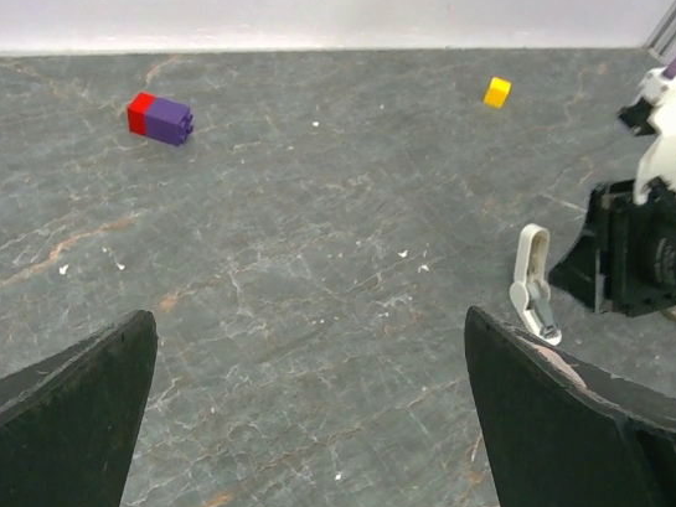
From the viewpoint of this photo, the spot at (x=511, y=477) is 4.6 inches away.
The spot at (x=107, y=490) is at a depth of 4.4 inches.
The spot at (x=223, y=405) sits 16.1 inches from the camera.
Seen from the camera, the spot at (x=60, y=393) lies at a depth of 3.5 inches.
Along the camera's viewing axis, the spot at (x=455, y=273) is 21.1 inches out.
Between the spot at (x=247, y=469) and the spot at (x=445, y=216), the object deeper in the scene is the spot at (x=445, y=216).
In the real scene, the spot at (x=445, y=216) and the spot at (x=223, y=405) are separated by 12.2 inches, point to point.
